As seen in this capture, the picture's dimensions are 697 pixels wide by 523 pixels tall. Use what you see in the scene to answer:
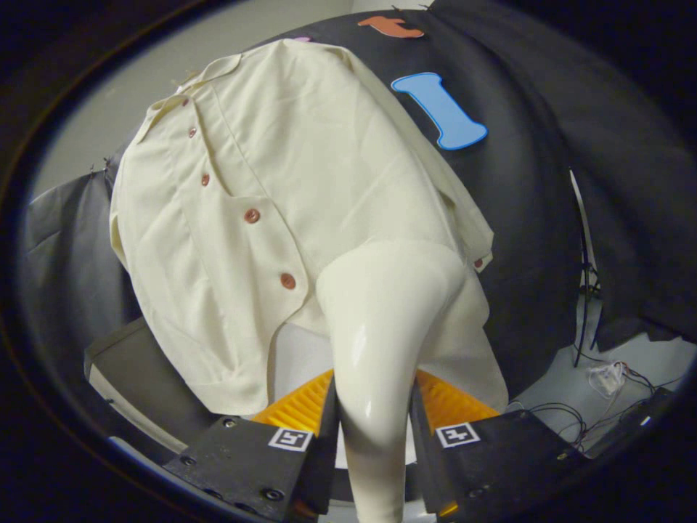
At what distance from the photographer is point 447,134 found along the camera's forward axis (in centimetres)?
46.4

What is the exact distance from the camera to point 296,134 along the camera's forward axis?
0.639 ft

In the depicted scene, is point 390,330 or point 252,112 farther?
point 252,112

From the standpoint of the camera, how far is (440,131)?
0.466 meters

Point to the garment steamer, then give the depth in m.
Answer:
(382, 341), 0.110 m

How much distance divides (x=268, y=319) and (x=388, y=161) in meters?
0.190

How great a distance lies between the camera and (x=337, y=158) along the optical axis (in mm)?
191

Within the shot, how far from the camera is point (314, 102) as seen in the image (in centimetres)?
18.9

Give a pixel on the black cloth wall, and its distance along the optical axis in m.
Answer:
[538,240], 0.485 m

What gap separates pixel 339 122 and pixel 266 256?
15.5 cm

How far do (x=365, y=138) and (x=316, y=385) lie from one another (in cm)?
21.7

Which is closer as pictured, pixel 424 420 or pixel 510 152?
pixel 424 420

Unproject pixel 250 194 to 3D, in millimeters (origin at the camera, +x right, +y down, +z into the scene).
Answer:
(-93, -71, 201)

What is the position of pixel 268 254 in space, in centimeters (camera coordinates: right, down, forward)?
(-7.0, -0.7, 20.0)

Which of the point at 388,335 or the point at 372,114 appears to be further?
the point at 372,114

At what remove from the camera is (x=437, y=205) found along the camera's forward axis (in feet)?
0.587

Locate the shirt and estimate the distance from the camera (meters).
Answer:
[255, 218], 0.200 meters

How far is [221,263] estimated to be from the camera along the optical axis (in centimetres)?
20.3

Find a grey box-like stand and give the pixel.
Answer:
[139, 370]

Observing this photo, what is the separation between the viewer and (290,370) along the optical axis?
0.207 metres

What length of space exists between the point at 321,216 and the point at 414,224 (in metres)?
0.078
